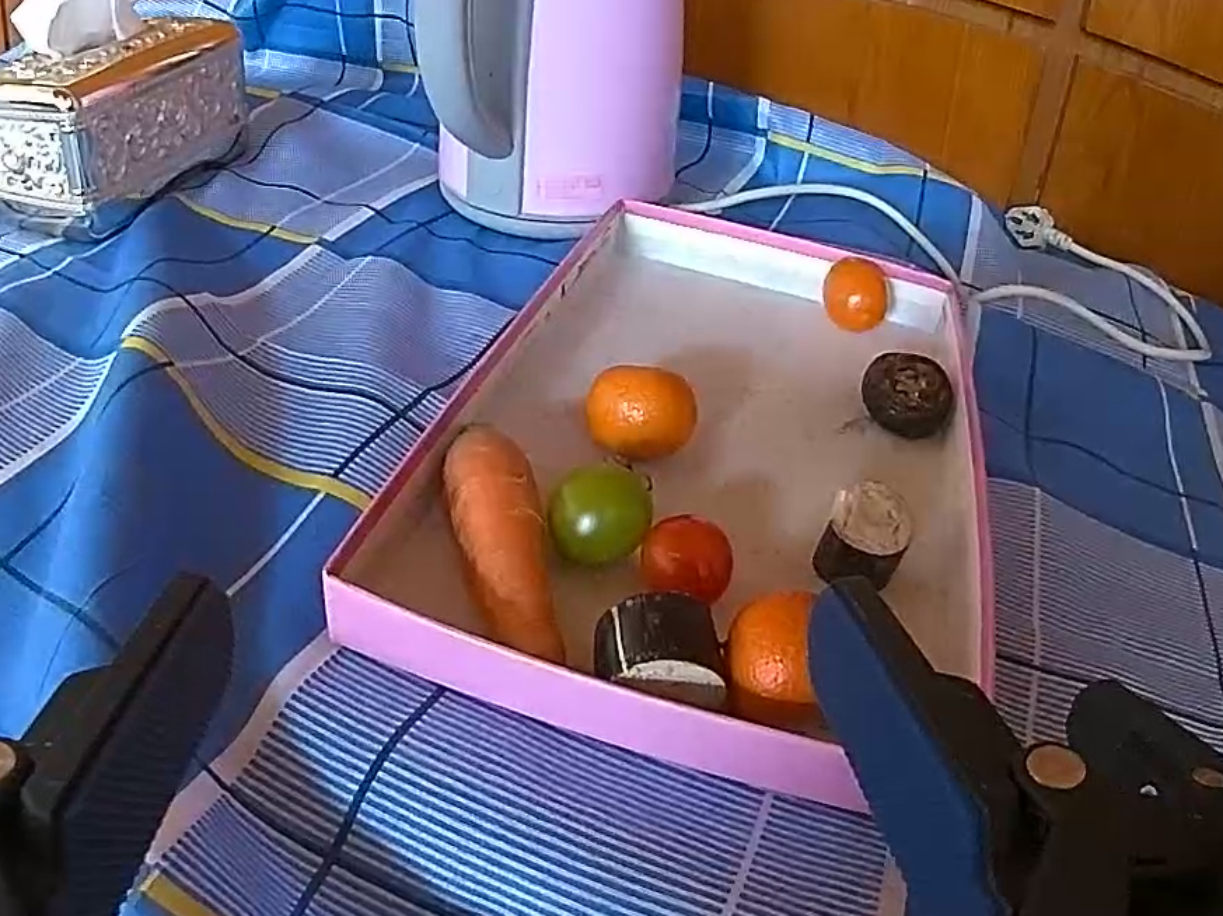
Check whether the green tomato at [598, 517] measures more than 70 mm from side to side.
no
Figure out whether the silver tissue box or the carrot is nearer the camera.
carrot
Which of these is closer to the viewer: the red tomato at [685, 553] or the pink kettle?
red tomato
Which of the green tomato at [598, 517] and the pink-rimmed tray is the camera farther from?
green tomato
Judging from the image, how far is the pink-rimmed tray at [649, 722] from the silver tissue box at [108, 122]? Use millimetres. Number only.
429
